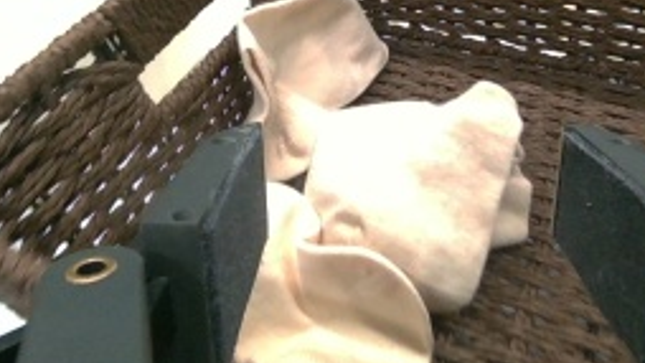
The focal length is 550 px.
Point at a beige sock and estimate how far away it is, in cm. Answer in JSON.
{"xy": [417, 191], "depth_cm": 21.5}
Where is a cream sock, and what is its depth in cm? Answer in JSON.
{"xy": [336, 326], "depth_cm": 20.9}
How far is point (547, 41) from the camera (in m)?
0.324
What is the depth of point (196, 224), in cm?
7.1
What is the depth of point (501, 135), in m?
0.217
